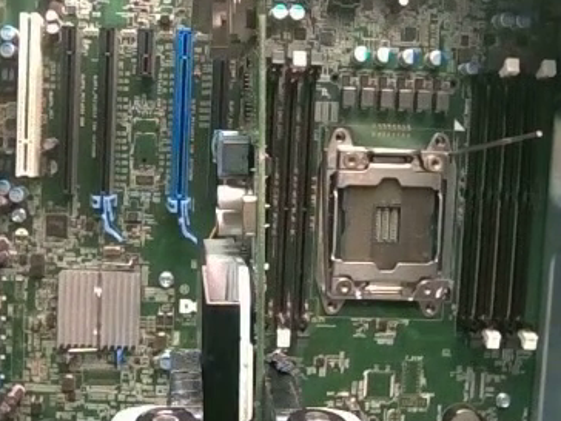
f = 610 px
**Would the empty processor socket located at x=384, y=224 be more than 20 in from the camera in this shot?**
No.

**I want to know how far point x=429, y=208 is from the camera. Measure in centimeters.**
35.0

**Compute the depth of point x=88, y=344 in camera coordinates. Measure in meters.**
0.324

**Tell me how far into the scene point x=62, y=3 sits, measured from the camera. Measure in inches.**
12.2

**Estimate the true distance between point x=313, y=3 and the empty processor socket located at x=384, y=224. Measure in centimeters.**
12.7

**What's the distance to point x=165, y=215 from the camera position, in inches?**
13.0

